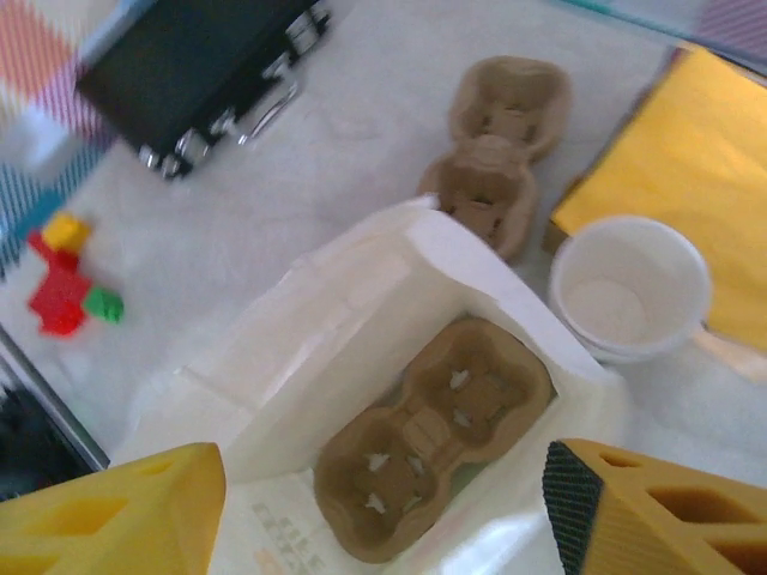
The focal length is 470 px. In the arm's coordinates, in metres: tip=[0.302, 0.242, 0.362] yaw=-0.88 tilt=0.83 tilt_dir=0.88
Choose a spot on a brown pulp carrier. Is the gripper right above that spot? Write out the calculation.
Brown pulp carrier: at (438, 437)
Going straight down, the gripper lands at: (466, 462)
Error right in the picture ~ -0.021 m
Error up in the picture ~ 0.019 m
Picture right, in the arm's axes = (cos(yaw), sin(yaw)) = (cos(-0.88), sin(-0.88)) = (0.637, -0.771)
Picture up, in the arm's axes = (-sin(yaw), cos(yaw)) = (0.771, 0.637)
Move = error right * picture right + error up * picture up = -0.021 * (0.637, -0.771) + 0.019 * (0.771, 0.637) = (0.001, 0.028) m
Goal = tip + move = (0.302, 0.242) + (0.001, 0.028) = (0.303, 0.270) m
Length of the move = sqrt(0.001**2 + 0.028**2) = 0.028 m
Lined up (within 0.02 m)? 0.028 >= 0.02, so no
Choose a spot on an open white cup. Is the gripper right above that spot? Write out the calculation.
Open white cup: at (629, 286)
Going straight down, the gripper lands at: (466, 462)
Error right in the picture ~ 0.136 m
Error up in the picture ~ 0.125 m
Picture right, in the arm's axes = (cos(yaw), sin(yaw)) = (cos(-0.88), sin(-0.88)) = (0.637, -0.771)
Picture up, in the arm's axes = (-sin(yaw), cos(yaw)) = (0.771, 0.637)
Move = error right * picture right + error up * picture up = 0.136 * (0.637, -0.771) + 0.125 * (0.771, 0.637) = (0.183, -0.025) m
Goal = tip + move = (0.302, 0.242) + (0.183, -0.025) = (0.485, 0.217) m
Length of the move = sqrt(0.183**2 + (-0.025)**2) = 0.185 m
Lined up (within 0.02 m)? 0.185 >= 0.02, so no
